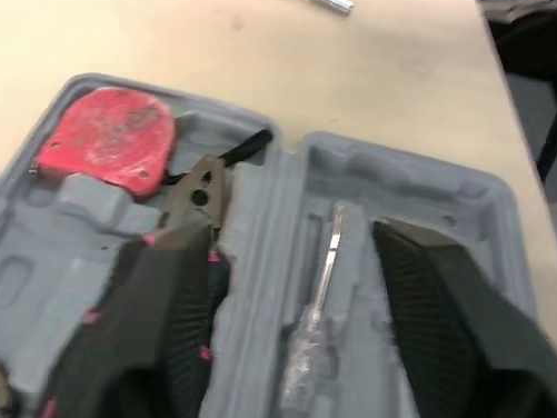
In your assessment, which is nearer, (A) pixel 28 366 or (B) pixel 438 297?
(B) pixel 438 297

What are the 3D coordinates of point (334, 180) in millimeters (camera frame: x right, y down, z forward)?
(29, -15, 231)

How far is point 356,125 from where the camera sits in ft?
0.869

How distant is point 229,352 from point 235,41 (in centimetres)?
21.6

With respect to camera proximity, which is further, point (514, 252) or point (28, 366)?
point (514, 252)

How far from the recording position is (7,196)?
198 millimetres

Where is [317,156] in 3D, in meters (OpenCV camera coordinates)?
(0.020, -0.028, 0.232)

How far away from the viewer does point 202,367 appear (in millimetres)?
72

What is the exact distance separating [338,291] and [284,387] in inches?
1.80

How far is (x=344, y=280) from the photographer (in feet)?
0.626

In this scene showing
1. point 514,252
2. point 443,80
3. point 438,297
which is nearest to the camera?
point 438,297

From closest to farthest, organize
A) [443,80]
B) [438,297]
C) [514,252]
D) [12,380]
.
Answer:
[438,297] < [12,380] < [514,252] < [443,80]

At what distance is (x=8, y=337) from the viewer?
165 mm

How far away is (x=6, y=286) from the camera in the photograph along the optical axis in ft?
0.570

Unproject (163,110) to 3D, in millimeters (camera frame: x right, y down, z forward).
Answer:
(-62, -53, 229)

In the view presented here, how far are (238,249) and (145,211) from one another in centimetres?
4.8

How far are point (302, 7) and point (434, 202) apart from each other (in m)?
0.190

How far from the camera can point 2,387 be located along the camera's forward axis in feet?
0.509

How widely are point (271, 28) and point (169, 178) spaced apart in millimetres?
157

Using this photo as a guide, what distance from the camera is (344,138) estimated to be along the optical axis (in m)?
0.235

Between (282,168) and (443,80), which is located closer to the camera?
(282,168)

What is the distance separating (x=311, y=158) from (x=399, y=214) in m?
0.055

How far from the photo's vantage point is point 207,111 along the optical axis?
0.785ft
